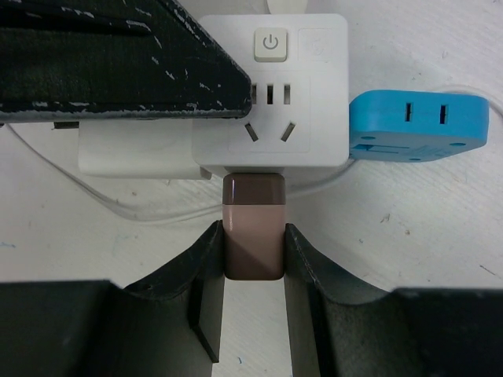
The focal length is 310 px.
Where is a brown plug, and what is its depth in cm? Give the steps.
Position in the image: (253, 206)
Opposite edges: (253, 173), (253, 280)
Span in pixels = 280 - 173 = 107 px
Physical span ~ 4.3 cm
Depth = focal length * physical span / span in pixels = 310 * 4.3 / 107 = 12.5 cm
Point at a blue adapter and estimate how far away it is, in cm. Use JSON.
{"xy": [416, 126], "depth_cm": 11.2}
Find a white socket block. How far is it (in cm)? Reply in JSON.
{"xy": [302, 94], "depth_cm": 11.3}
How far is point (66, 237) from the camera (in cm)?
24.2
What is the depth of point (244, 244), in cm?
11.3
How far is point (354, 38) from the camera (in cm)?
17.7
